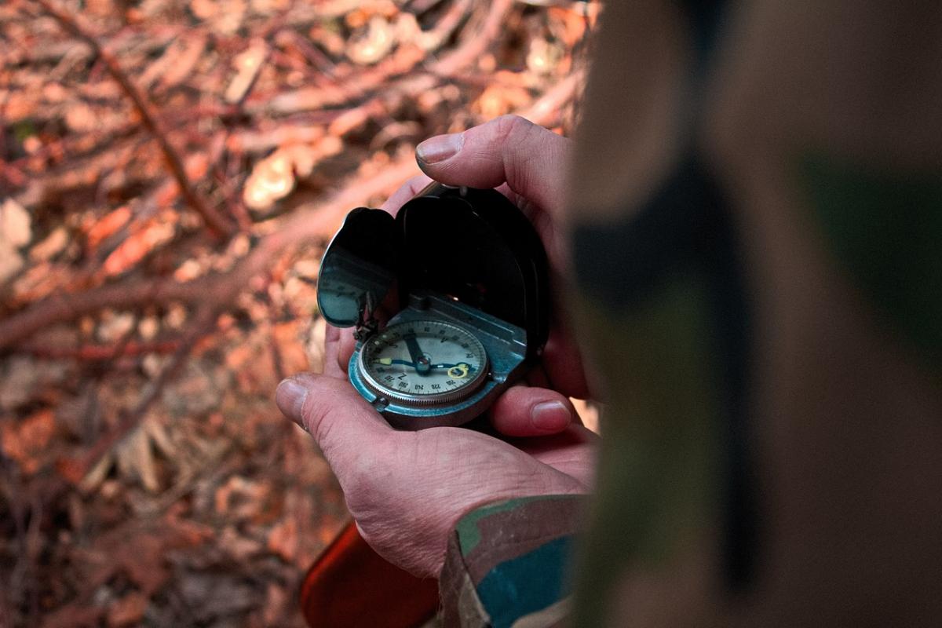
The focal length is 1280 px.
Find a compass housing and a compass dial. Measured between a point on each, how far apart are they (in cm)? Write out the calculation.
Compass housing: pixel (442, 286), depth ~ 49.6 cm
Compass dial: pixel (423, 363), depth ~ 46.9 cm
Difference across the image ~ 3.0 cm
Depth difference = 49.6 - 46.9 = 2.7 cm
Straight-line distance = sqrt(difference across the image**2 + depth difference**2) = sqrt(3.0**2 + 2.7**2) = 4.0 cm
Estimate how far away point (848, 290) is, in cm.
25.3
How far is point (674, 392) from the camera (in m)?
0.27
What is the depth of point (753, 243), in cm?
25.9
